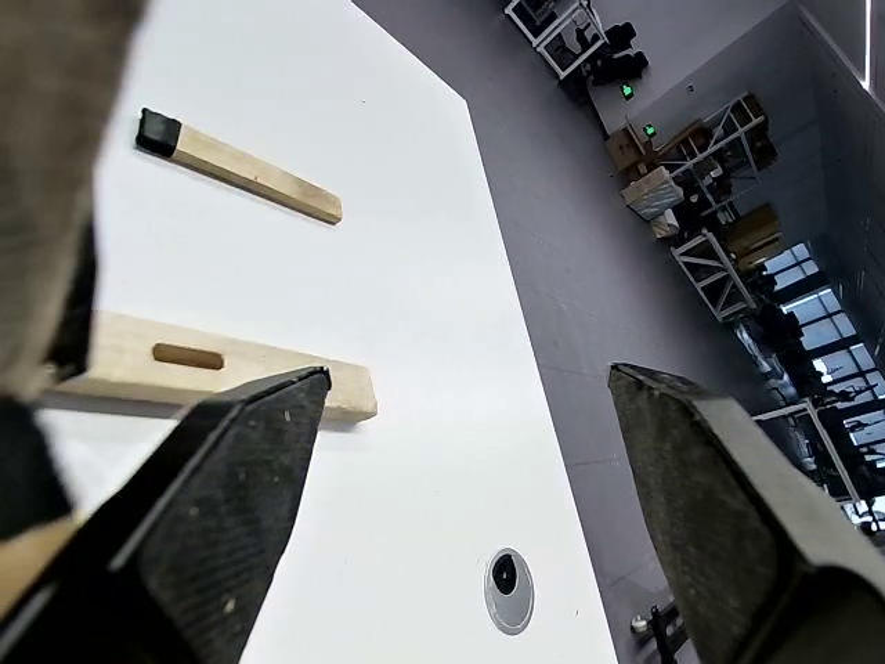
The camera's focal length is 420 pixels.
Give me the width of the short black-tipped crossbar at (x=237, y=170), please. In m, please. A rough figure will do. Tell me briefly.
The short black-tipped crossbar at (x=237, y=170) is roughly 0.03 meters across.
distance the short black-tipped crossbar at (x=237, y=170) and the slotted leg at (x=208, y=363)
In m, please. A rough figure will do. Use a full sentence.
The estimated distance from the slotted leg at (x=208, y=363) to the short black-tipped crossbar at (x=237, y=170) is 0.15 meters.
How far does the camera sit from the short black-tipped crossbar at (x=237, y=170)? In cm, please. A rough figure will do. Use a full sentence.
Measured from the camera, the short black-tipped crossbar at (x=237, y=170) is 29 centimeters away.
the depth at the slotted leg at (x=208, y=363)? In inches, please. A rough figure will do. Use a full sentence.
The slotted leg at (x=208, y=363) is at a depth of 8 inches.
